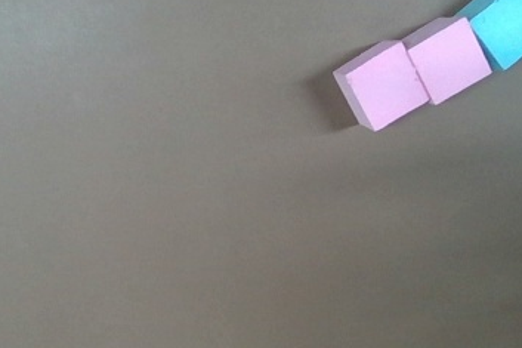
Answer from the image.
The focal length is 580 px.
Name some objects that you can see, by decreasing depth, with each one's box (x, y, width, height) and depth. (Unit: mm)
pink cube: [334, 40, 95, 92]; 539 mm
pink cube: [404, 18, 87, 87]; 529 mm

